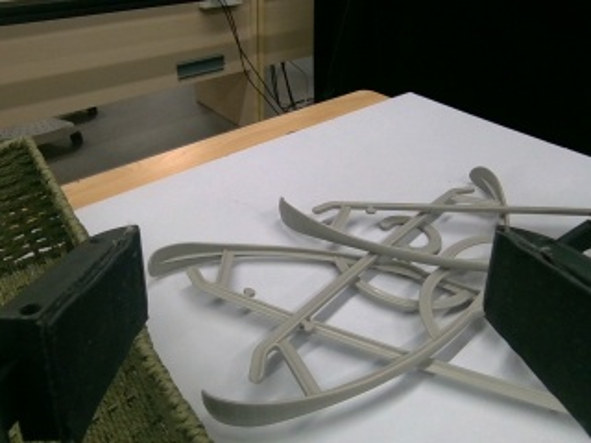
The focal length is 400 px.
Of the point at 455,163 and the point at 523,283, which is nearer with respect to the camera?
the point at 523,283

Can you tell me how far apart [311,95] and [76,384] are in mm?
2087

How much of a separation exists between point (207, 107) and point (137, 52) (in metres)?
0.740

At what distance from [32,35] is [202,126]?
0.858 metres

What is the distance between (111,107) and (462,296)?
2.157 metres

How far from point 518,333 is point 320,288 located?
268mm

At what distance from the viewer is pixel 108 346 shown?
0.252ft

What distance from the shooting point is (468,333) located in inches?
12.75

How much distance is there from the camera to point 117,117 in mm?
1981

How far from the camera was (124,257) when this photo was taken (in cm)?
8.4

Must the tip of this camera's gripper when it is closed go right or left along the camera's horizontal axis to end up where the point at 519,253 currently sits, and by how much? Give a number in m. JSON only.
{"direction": "right", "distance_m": 0.044}

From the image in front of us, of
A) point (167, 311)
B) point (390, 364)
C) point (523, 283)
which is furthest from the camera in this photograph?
point (167, 311)

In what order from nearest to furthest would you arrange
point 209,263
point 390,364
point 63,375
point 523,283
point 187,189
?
point 63,375 < point 523,283 < point 390,364 < point 209,263 < point 187,189

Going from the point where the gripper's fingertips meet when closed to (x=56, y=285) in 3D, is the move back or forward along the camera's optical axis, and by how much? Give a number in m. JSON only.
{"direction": "back", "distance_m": 0.048}

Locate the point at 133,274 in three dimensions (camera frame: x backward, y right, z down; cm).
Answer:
(-8.9, -3.7, 1.2)

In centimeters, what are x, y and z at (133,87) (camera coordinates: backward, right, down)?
(-140.6, -58.2, -48.2)

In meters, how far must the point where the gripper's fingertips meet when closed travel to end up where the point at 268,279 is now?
0.252

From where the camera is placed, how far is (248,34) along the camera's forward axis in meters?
1.615

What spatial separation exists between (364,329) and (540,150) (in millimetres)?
418

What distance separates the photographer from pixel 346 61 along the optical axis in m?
1.440

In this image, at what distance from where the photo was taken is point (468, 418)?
0.270 metres

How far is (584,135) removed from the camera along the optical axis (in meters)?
0.946

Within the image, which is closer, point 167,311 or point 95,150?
point 167,311

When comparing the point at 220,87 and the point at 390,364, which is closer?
the point at 390,364

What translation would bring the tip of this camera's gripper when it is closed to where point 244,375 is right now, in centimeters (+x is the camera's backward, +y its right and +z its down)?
(-17.2, -4.0, 10.3)

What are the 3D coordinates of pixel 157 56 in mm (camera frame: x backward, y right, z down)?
(-1406, -494, -593)

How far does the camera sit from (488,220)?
44.2 centimetres
